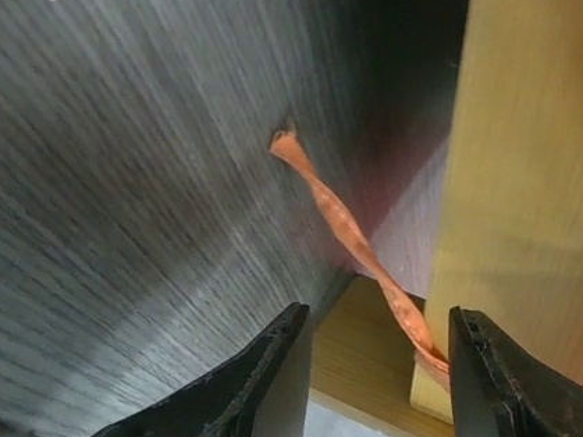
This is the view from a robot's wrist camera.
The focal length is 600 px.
Given the spot at (123, 249) and the spot at (10, 117), return the one closer to the camera. -> The spot at (10, 117).
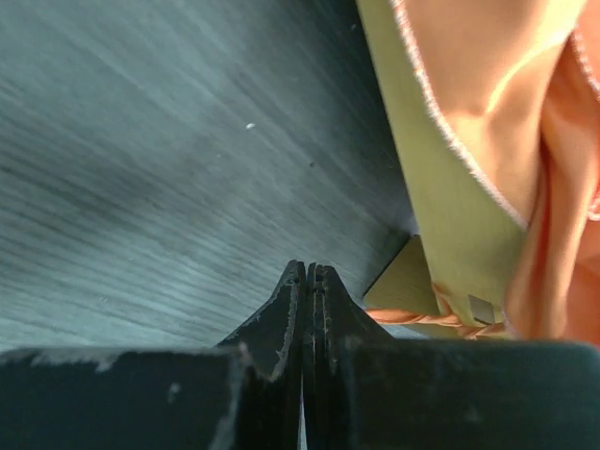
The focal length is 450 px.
Given the spot at (594, 126) and the spot at (264, 248), return the one closer to the camera. -> The spot at (594, 126).
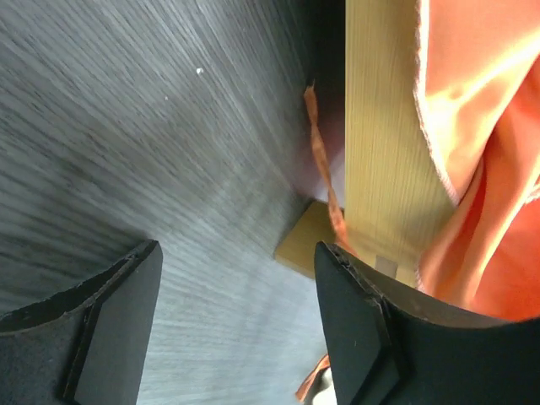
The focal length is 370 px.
Given the spot at (72, 256) and the spot at (218, 94), return the one closer to the camera. -> The spot at (72, 256).
